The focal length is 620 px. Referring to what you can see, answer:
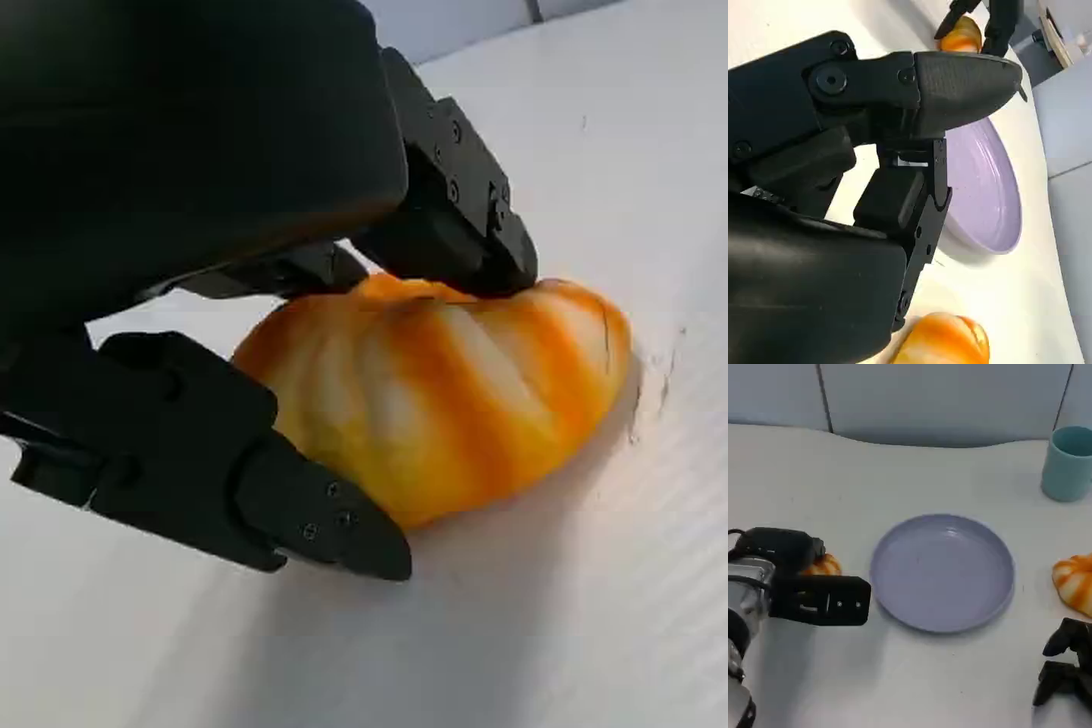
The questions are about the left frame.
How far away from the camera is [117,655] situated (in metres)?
0.18

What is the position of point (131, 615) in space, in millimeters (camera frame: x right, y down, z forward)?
(-69, 75, 189)

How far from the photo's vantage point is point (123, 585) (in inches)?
7.85

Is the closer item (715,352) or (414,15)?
(715,352)

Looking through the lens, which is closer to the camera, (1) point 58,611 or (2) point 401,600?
(2) point 401,600

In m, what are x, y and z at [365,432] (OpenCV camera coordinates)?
(0.000, 0.014, 0.126)

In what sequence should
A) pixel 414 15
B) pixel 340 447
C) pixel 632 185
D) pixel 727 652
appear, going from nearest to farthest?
pixel 727 652 < pixel 340 447 < pixel 632 185 < pixel 414 15

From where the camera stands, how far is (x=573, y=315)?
5.29 inches

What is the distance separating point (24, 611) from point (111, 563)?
37mm

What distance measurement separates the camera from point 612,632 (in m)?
0.11

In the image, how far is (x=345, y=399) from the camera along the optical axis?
0.13m

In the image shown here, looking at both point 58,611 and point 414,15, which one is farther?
point 414,15

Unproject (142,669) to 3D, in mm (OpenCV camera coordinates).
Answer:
(-60, 83, 171)

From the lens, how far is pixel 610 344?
0.451 ft

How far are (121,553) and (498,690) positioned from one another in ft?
0.47

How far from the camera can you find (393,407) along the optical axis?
0.13 meters

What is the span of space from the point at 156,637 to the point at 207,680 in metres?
0.03

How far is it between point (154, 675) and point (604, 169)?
0.21m

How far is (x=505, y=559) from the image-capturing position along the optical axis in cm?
13.4

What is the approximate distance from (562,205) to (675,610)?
142 millimetres

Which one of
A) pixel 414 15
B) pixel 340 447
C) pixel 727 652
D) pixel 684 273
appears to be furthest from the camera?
pixel 414 15

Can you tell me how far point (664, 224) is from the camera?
0.17m
